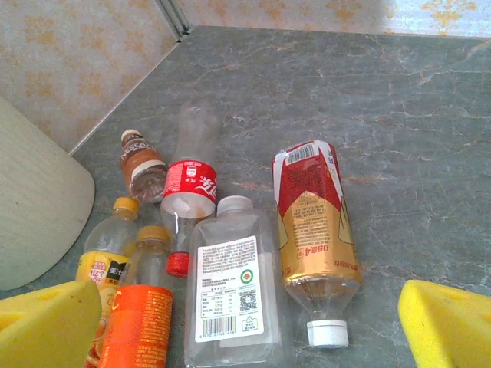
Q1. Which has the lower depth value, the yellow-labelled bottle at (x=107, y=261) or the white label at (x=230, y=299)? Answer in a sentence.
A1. That would be the white label.

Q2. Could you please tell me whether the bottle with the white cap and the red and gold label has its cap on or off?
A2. The white cap is on that bottle.

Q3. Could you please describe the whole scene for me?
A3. Several plastic bottles with various coloured labels are gathered on a grey, marble-patterned surface. A pale rounded object stands at the left, and a patterned wall runs along the back. Yellow gripper fingers show at the lower left and right edges.

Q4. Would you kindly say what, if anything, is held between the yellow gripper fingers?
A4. The gripper is not holding anything; its yellow fingers are spread apart.

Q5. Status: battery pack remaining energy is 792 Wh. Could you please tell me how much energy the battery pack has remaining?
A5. The battery pack has 792 Wh remaining.

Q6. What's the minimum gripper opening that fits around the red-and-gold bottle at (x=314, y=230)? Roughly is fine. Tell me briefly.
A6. Maybe 0.06 m.

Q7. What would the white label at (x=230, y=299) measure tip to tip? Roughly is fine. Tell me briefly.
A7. Best guess, 0.08 m.

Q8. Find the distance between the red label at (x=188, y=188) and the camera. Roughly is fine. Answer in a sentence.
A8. The depth is 0.33 m.

